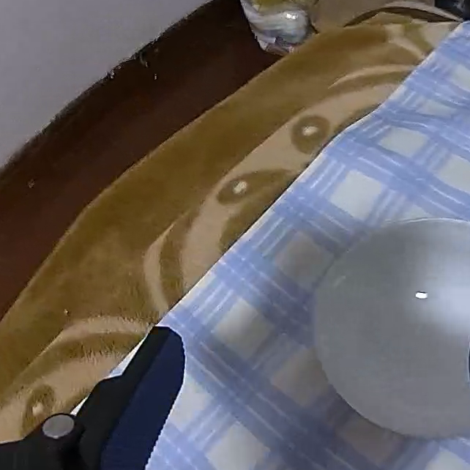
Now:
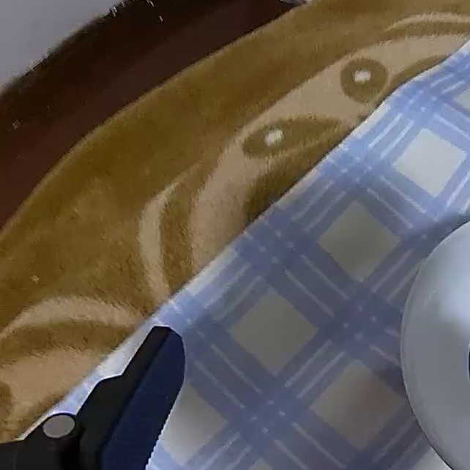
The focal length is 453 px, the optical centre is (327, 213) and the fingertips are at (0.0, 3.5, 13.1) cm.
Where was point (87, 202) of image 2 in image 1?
[103, 248]
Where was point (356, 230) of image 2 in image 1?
[301, 253]
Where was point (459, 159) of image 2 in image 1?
[379, 190]
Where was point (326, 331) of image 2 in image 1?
[281, 326]
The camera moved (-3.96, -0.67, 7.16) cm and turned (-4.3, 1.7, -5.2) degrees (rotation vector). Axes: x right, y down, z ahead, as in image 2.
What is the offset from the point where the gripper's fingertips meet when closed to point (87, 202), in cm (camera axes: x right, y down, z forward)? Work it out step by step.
Match in image 1: (103, 248)
Lens distortion: too large to triangulate
Depth ≈ 30.9 cm
Right of the camera ≈ -18.2 cm
Down from the camera ≈ -0.8 cm
From the fingertips = (right, down, depth) − fingertips = (-18.2, -0.8, 30.9) − (0.0, 3.5, 13.1) = (-18.2, -4.3, 17.8) cm
Between the fingers? no
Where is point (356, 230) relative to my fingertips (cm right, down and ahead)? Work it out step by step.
Match in image 1: (301, 253)
Lens distortion: small
Corrected for the turn = (301, 253) rotated by (4.3, -1.7, 5.2) degrees = (286, 216)
Disparity in x = 286 − 356 = -70 px
Pixels from centre = 286 − 327 = -41 px
Depth = (focal length × move right − pixels from centre × move ahead) ÷ disparity = (453 × (-3.96) − (-41) × 7.16) ÷ (-70) = (-1793.88 − (-293.56)) ÷ (-70) = -1500.32 ÷ (-70) = 21.4 cm
Right of the camera = (x − centre x) × depth ÷ focal length = (356 − 327) × 21.4 ÷ 453 = 1.4 cm
Down from the camera = (y − centre y) × depth ÷ focal length = (230 − 213) × 21.4 ÷ 453 = 0.8 cm
From the fingertips = (right, down, depth) − fingertips = (1.4, 0.8, 21.4) − (0.0, 3.5, 13.1) = (1.4, -2.7, 8.3) cm
Between the fingers? no
